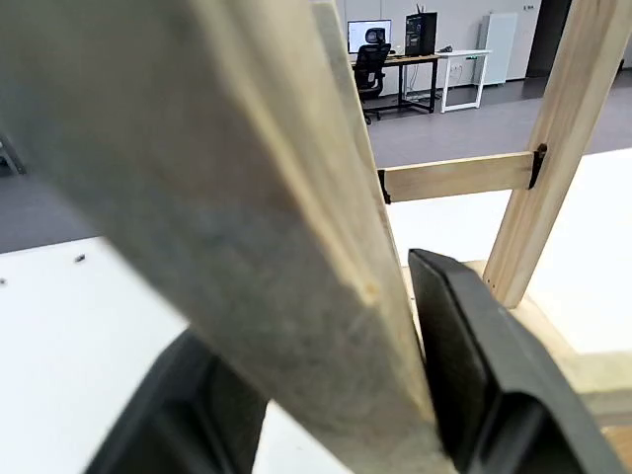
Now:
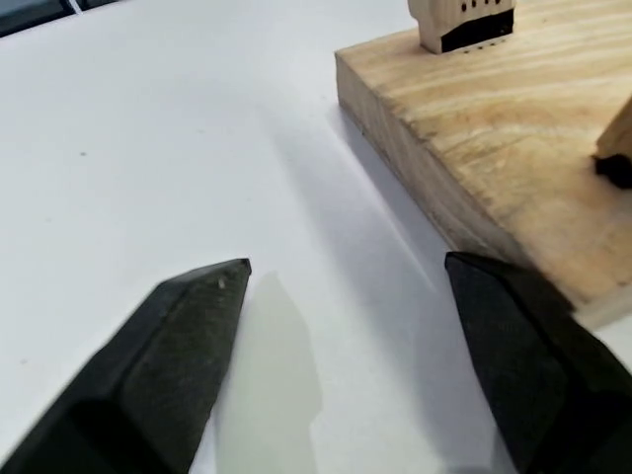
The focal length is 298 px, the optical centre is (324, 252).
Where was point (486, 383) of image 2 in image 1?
on the gripper
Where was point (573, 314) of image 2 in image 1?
on the gripper
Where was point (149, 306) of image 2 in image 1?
on the gripper
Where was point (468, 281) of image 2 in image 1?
on the gripper
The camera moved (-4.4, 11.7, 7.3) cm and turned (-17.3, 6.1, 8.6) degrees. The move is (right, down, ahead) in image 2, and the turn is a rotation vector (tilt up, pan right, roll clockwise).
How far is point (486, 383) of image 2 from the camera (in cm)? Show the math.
In image 1: it moves with the camera, so can't triangulate
Depth ≈ 7.6 cm
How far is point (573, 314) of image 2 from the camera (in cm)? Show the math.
In image 1: it moves with the camera, so can't triangulate
Depth ≈ 6.5 cm
